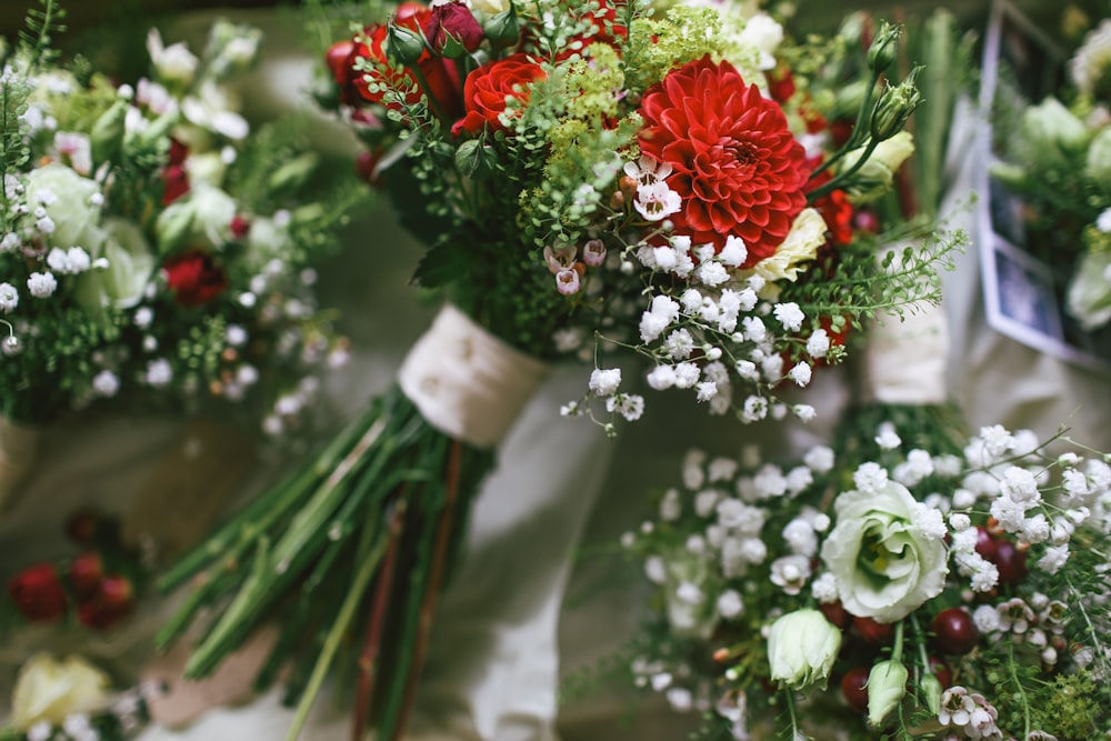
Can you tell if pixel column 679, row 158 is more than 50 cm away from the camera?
no

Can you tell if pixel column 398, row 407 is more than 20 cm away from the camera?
yes

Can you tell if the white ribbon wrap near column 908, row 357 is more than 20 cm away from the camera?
yes

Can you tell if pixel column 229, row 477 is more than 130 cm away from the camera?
no

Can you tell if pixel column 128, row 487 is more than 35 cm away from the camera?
yes

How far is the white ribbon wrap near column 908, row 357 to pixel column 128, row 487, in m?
0.405 m

